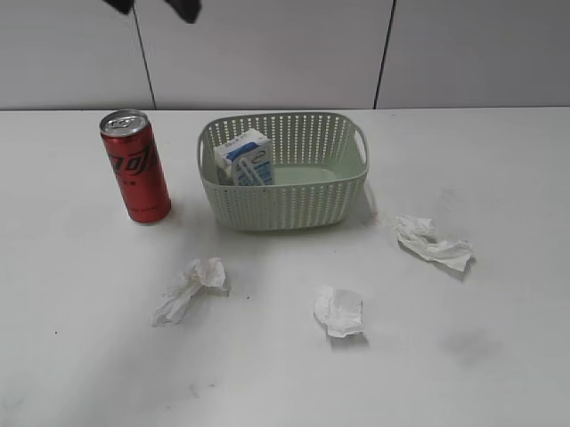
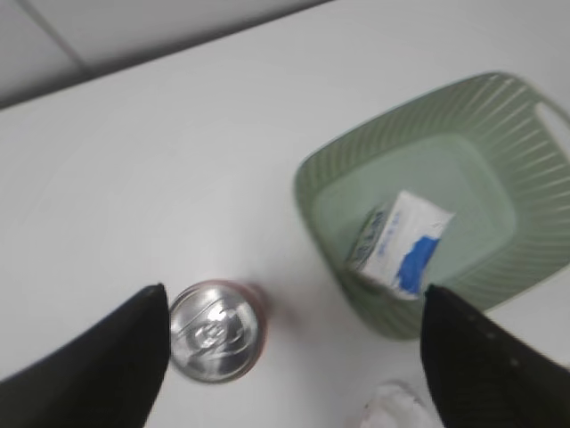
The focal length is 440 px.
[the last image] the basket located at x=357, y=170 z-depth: 43.1 centimeters.
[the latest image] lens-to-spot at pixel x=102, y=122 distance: 44.7 centimeters.
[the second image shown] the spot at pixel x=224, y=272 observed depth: 42.0 centimeters.
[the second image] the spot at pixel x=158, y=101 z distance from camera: 45.4 centimeters.
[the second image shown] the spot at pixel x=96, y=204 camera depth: 43.0 centimeters.
